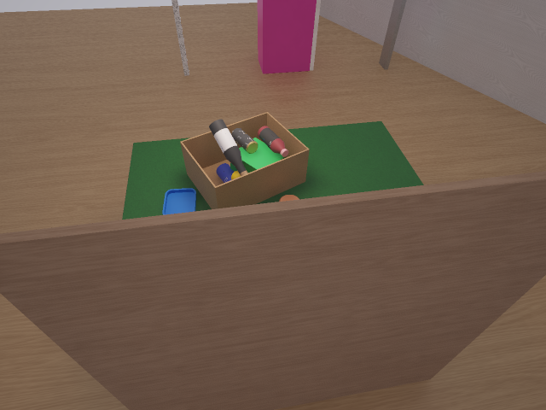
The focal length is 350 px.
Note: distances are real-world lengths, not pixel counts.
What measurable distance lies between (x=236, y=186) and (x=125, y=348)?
2.037 feet

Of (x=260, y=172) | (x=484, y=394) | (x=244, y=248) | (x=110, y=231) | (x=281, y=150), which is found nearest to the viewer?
(x=110, y=231)

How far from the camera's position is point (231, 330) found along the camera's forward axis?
87.5cm

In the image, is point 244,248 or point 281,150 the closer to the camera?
point 244,248

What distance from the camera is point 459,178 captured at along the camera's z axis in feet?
8.414

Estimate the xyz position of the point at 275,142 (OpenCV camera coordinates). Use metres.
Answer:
(0.012, -0.244, 1.374)

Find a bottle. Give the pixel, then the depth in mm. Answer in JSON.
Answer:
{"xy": [272, 141], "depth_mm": 1382}

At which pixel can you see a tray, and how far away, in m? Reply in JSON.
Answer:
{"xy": [179, 201], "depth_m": 1.382}

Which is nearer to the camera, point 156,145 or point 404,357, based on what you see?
point 404,357

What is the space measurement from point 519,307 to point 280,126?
160.3 cm

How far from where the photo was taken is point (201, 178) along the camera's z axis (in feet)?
4.286

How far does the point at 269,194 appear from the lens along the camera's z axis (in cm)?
139.1

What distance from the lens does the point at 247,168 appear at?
1.363 m

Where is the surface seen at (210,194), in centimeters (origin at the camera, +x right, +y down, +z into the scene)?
(-22.9, -3.9, 128.8)

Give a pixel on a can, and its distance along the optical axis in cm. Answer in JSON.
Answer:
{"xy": [245, 140], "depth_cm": 137.1}

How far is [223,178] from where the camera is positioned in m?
1.413

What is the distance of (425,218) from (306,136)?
109.3cm

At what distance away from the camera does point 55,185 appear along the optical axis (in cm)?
242.7

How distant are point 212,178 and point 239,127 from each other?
243mm

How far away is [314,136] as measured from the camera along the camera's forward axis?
66.57 inches
